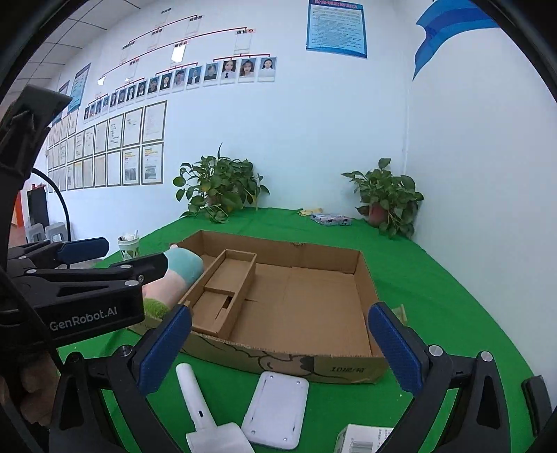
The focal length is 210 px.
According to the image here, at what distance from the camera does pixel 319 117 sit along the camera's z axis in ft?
3.688

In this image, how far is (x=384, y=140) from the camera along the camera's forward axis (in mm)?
1101

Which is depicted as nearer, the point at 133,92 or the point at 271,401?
the point at 271,401

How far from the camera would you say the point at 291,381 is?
240mm

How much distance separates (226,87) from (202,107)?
214mm

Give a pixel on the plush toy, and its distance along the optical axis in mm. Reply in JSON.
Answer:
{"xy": [181, 268], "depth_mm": 369}

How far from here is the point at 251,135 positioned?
1.222m

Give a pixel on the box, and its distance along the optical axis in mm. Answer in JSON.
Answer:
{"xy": [279, 355], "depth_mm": 238}

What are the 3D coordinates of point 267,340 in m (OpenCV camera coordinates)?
(-0.019, 0.166, 0.332)

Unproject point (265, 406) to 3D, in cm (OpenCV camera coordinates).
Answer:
(-1.7, 19.7, 20.0)

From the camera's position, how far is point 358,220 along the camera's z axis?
1.211m

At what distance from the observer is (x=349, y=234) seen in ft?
3.096

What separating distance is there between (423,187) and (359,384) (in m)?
1.002

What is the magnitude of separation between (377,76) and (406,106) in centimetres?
27.1

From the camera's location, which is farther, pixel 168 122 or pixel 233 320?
pixel 168 122

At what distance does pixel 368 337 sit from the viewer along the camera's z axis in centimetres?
33.6

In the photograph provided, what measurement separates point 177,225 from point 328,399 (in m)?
0.925

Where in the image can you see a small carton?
(362, 439)

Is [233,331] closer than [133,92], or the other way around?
[233,331]

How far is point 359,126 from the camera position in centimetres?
110.1
